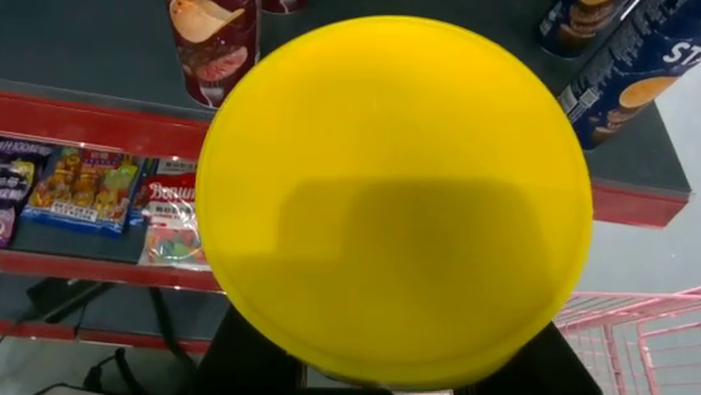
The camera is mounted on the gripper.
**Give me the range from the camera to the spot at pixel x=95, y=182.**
28.5 inches

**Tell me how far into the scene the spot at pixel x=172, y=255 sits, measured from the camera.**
28.1 inches

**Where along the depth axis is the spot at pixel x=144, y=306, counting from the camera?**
41.3 inches

